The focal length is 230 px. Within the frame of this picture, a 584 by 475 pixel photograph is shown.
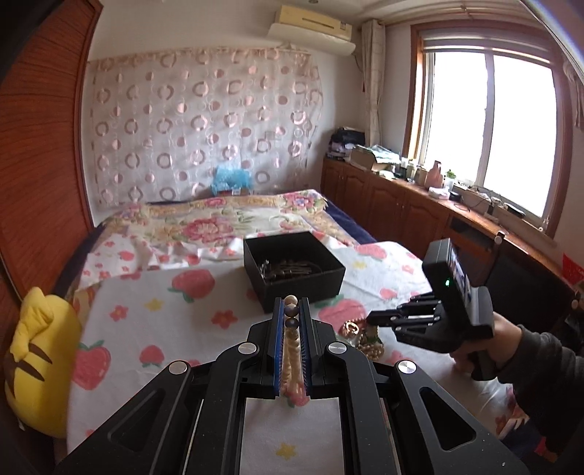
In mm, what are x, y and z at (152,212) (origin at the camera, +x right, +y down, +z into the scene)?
(-848, -217, 1169)

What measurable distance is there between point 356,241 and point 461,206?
2.822ft

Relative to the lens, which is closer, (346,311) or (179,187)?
(346,311)

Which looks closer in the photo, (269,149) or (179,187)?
(179,187)

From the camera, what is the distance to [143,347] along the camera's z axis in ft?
0.748

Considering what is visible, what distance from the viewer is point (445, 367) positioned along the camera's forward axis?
234mm

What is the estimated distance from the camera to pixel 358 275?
1.359ft

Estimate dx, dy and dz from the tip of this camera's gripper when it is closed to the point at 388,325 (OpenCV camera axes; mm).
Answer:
(133, 71, 146)

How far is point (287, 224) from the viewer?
122.5cm

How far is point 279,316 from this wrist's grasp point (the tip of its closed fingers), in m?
0.025

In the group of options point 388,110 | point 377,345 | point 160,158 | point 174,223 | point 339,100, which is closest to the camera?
point 377,345

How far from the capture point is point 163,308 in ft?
0.965

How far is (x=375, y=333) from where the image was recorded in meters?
0.291

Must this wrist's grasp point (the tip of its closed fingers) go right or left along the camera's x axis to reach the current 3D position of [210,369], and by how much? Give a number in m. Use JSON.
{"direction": "left", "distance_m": 0.028}

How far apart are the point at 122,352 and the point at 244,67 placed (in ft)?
7.274

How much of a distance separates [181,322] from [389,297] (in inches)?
13.42

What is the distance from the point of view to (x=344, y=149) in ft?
6.831

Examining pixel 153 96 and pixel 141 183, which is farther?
pixel 141 183

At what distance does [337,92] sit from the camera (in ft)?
6.391

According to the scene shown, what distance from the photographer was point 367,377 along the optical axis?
0.062 meters

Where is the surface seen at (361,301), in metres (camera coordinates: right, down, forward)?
(0.115, 0.088, 0.353)

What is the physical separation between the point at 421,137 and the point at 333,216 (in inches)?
51.97

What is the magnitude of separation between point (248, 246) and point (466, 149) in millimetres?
1948

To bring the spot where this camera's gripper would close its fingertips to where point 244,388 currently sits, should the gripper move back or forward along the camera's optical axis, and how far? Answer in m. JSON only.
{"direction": "back", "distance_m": 0.065}

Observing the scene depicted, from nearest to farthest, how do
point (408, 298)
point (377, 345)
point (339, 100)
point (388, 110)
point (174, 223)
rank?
point (377, 345)
point (408, 298)
point (174, 223)
point (388, 110)
point (339, 100)

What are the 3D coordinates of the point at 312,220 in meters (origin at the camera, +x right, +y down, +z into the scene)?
(0.120, -0.167, 1.313)

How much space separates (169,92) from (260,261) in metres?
1.970
